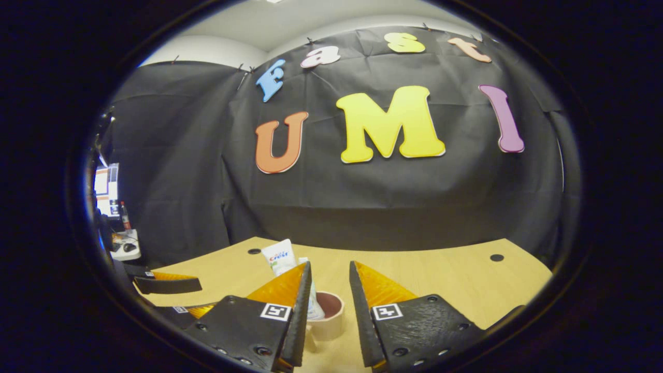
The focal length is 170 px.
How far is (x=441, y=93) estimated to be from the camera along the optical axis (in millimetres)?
407

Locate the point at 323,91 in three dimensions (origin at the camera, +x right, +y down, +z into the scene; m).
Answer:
(-0.048, -0.514, 0.636)

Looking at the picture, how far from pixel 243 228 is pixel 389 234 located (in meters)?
0.740

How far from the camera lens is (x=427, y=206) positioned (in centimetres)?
45.6

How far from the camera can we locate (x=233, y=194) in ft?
2.692

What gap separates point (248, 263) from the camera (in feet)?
1.483

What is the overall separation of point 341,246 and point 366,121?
53.3 cm

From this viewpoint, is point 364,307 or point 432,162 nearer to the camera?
point 364,307

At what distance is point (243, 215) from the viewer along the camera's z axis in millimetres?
791

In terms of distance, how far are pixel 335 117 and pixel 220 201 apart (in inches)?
33.71

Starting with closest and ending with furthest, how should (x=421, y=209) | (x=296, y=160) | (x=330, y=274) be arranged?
(x=330, y=274)
(x=421, y=209)
(x=296, y=160)

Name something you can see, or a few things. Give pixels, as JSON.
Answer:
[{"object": "cup", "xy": [331, 310]}]

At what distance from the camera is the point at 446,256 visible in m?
0.397

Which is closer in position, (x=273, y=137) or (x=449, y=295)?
(x=449, y=295)

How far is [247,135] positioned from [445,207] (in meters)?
1.019

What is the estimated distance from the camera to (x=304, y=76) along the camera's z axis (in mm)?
680

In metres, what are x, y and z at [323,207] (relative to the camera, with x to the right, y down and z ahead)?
(-0.037, 0.069, 0.598)

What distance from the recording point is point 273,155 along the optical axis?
720 mm
